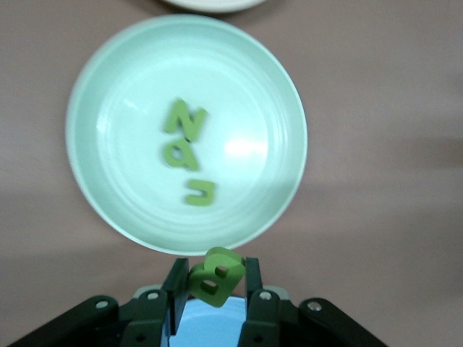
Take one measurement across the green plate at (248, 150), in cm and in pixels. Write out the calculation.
Physical span ~ 19.9 cm
Opposite edges: (70, 158), (303, 110)
Apparent span = sqrt((303 - 70)**2 + (158 - 110)**2) = 238 px
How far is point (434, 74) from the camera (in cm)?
32.8
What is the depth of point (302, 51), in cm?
28.5
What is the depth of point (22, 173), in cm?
22.6
